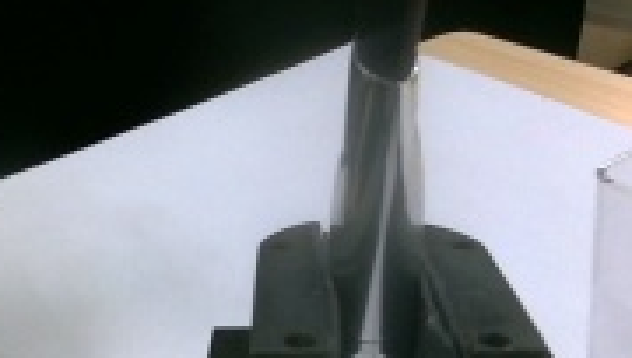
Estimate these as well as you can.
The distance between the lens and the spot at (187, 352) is 33 cm.
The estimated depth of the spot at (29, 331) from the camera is 36 cm.
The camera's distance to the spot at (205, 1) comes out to 92 cm.
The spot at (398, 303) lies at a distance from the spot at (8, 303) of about 35 cm.
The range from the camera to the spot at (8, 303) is 38 cm.
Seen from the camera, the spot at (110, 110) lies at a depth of 89 cm.
